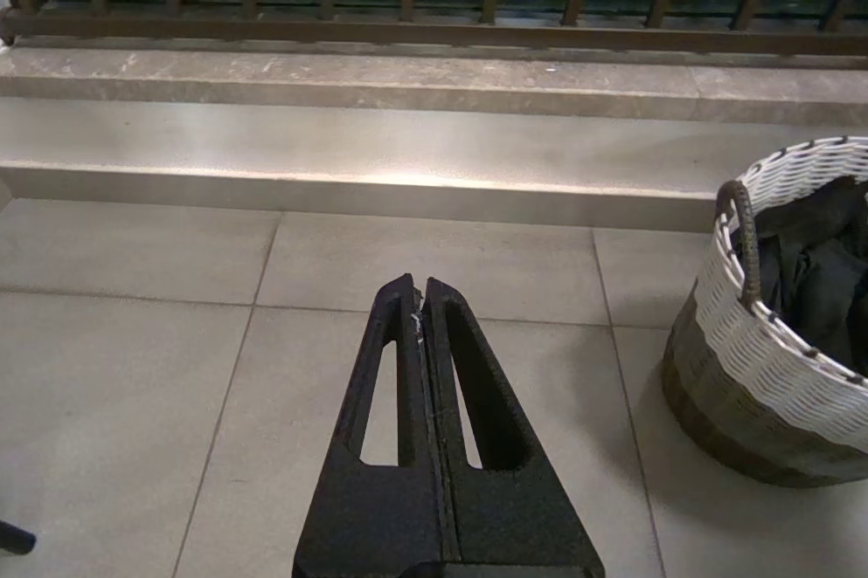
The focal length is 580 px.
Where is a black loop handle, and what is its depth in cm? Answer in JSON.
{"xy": [734, 193], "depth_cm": 55.2}
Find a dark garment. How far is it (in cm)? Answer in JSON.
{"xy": [843, 276], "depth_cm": 58.3}
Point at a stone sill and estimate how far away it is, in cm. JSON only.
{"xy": [493, 86], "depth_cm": 88.6}
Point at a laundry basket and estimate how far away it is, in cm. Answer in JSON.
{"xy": [784, 416], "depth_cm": 58.6}
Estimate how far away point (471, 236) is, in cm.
107.2
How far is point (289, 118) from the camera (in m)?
0.984
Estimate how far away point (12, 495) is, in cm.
77.1
